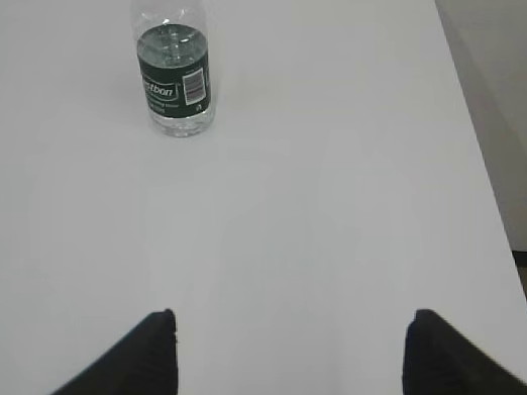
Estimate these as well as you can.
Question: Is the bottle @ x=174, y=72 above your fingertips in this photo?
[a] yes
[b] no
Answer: [a]

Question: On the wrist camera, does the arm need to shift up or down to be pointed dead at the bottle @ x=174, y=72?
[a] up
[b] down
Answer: [a]

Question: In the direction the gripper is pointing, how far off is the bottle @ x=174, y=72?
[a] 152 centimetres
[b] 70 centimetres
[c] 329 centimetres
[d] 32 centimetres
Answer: [d]

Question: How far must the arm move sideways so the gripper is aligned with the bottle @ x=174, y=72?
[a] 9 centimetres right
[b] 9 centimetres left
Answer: [b]

